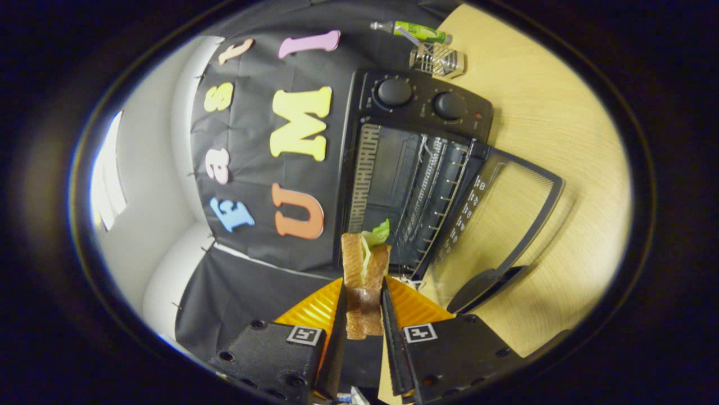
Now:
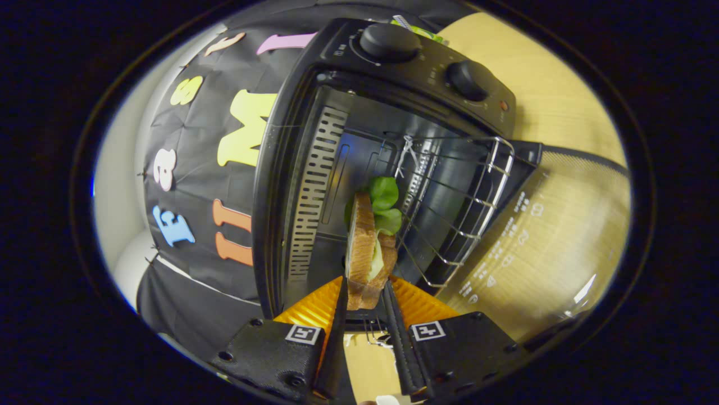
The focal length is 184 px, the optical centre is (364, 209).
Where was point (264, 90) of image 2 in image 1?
[300, 88]
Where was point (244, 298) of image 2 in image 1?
[300, 270]
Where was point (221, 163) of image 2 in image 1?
[275, 154]
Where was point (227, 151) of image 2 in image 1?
[278, 143]
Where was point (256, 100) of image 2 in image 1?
[296, 98]
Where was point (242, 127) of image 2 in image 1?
[288, 123]
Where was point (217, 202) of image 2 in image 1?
[275, 186]
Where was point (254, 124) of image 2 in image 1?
[300, 119]
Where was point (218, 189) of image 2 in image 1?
[275, 175]
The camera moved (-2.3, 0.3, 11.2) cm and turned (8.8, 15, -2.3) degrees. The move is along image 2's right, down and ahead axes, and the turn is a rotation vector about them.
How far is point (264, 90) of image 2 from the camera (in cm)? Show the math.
Match in image 1: (300, 88)
Lens distortion: too large to triangulate
Estimated depth ~ 47.1 cm
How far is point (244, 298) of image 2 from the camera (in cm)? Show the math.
Match in image 1: (300, 270)
Lens distortion: too large to triangulate
Estimated depth ~ 75.9 cm
